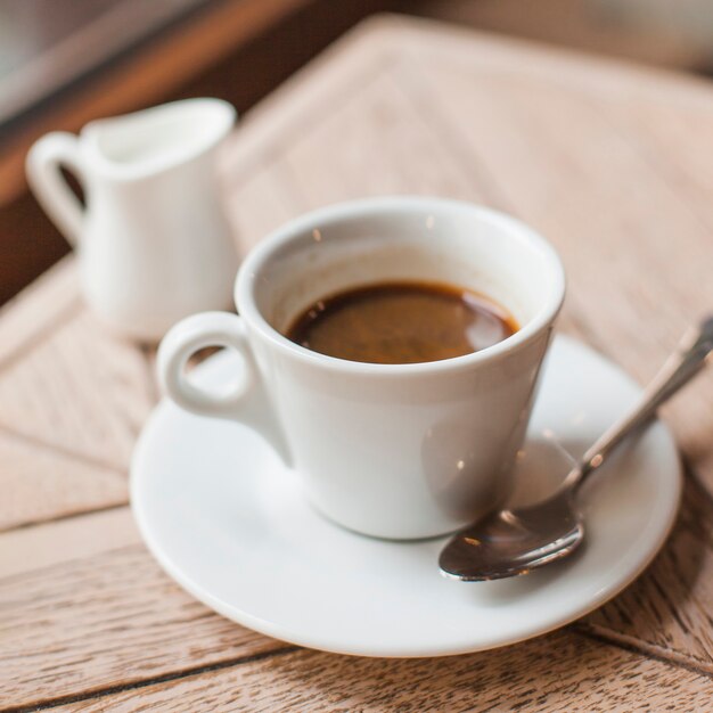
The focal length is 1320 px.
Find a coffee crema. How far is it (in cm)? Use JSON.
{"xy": [401, 322], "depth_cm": 36.6}
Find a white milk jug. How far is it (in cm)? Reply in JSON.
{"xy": [142, 213], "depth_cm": 41.6}
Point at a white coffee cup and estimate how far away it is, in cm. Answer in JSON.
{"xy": [384, 409], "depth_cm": 30.7}
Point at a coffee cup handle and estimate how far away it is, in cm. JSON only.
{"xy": [237, 394], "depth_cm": 34.1}
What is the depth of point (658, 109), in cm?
53.4
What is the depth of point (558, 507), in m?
0.33
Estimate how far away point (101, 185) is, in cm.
41.4
